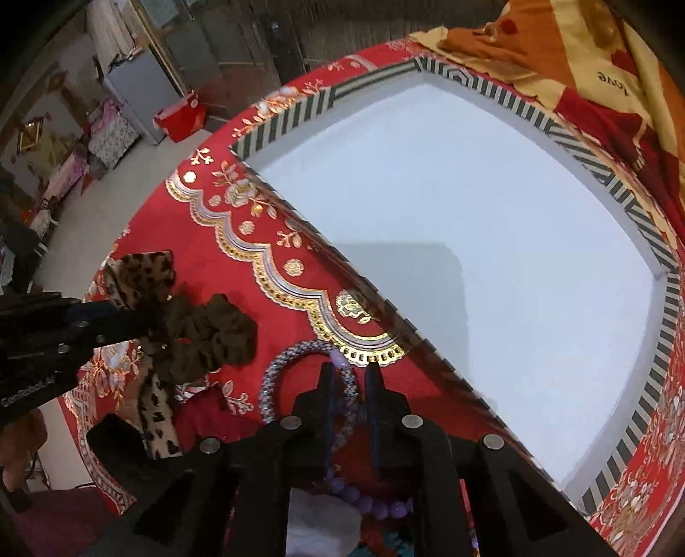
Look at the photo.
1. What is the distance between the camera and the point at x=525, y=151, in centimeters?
16 cm
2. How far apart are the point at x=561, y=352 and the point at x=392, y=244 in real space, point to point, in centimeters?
12 cm
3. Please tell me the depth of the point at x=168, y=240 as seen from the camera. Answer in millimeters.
182 mm
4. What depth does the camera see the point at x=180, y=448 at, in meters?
0.11 m
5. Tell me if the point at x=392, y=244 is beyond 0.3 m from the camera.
No
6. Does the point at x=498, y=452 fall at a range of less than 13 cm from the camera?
Yes
